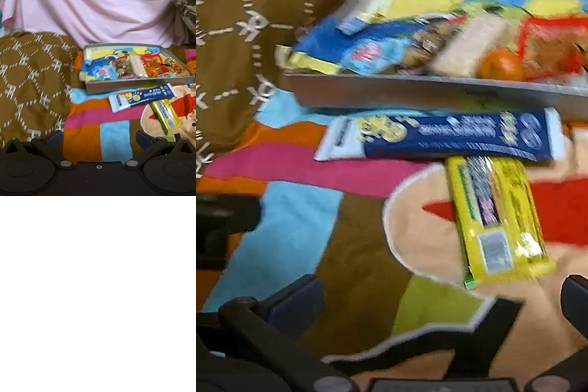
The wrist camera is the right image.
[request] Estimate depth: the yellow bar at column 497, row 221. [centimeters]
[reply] Close to 23.4 cm.
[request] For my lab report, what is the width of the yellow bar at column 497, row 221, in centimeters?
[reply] I'd estimate 5.3 cm.
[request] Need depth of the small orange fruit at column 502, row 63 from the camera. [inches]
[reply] About 10.6 in.
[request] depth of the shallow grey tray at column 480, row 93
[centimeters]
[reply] It's about 26.6 cm away.
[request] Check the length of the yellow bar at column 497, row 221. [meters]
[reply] 0.084 m end to end.
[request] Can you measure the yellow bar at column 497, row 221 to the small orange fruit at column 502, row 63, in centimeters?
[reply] They're about 12.1 cm apart.
